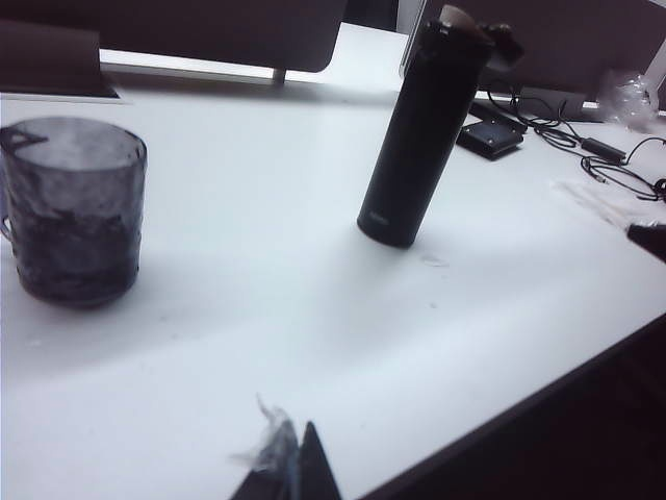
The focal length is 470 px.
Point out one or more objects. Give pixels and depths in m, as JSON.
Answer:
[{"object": "cup", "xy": [73, 208], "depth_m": 0.263}, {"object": "small black box", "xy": [489, 136], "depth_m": 0.849}]

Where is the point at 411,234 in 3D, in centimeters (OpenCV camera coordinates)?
(7.1, -1.7, 47.8)

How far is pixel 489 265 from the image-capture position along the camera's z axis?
49.9 cm

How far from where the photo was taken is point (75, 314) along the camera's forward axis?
0.976 ft

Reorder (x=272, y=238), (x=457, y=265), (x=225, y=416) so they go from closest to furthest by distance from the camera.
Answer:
(x=225, y=416), (x=272, y=238), (x=457, y=265)

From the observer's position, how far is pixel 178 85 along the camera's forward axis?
27.59 inches

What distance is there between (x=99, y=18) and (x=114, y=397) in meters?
0.59

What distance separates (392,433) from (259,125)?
0.49 metres

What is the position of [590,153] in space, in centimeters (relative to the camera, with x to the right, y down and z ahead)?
(56.1, -22.0, 107.2)

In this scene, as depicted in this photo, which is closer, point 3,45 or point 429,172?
point 429,172

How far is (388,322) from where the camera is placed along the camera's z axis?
0.37 metres

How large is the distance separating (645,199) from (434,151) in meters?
0.65

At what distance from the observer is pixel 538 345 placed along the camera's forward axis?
0.40 m

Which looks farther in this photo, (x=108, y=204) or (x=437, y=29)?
(x=437, y=29)

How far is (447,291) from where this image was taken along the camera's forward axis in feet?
1.43

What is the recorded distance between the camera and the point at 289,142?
0.64 m

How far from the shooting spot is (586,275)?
1.779 feet

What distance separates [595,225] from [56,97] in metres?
0.73
